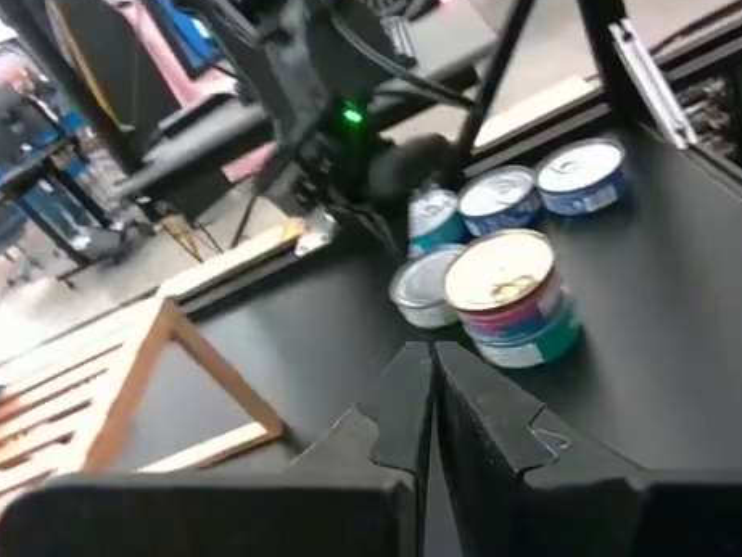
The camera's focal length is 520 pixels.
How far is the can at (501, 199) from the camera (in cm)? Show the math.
Real span: about 8.2 cm
Opposite edges: (459, 210), (537, 191)
Span in pixels = sqrt((537 - 459)^2 + (210 - 191)^2) = 80 px
Depth = focal length * real span / span in pixels = 520 * 8.2 / 80 = 53.3 cm
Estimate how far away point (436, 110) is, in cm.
93.5
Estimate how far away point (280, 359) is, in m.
0.568
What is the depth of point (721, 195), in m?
0.434
